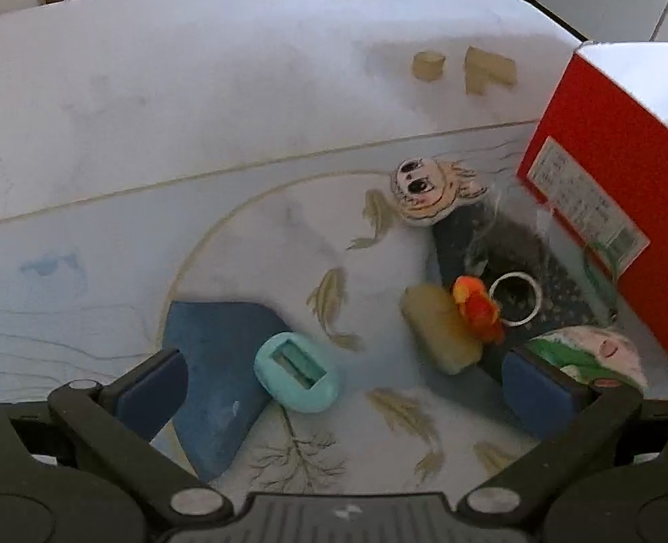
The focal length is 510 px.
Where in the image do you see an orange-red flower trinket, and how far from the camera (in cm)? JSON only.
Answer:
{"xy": [477, 302], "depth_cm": 23.7}

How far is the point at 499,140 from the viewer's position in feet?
1.240

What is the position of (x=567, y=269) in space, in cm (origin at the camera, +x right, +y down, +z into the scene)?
(15.0, 0.1, 30.4)

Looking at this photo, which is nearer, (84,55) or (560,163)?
(560,163)

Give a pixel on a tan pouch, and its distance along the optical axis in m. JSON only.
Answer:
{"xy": [443, 329], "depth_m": 0.244}

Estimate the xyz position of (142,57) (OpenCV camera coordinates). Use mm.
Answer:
(-161, -175, 373)

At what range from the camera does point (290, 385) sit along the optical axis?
214 mm

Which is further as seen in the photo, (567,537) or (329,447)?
(329,447)

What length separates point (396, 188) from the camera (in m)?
0.300

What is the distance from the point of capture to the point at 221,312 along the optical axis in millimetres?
251

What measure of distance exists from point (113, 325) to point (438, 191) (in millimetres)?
193

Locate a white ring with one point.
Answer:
(515, 299)

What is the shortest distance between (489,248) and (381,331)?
0.076 m

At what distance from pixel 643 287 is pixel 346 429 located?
0.680 ft

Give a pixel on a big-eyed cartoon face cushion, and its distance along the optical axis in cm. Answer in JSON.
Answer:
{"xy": [429, 192], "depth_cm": 28.7}

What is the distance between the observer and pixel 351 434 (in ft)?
0.733

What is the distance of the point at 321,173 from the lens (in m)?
0.321

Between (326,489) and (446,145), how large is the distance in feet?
0.846

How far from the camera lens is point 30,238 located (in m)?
0.256

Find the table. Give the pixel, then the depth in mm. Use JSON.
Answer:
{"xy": [82, 107], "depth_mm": 328}

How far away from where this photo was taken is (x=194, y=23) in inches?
16.37

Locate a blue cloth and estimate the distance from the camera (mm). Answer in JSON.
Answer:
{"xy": [223, 363], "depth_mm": 235}

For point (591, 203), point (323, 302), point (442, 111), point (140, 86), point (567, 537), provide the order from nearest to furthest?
point (567, 537) < point (323, 302) < point (591, 203) < point (140, 86) < point (442, 111)
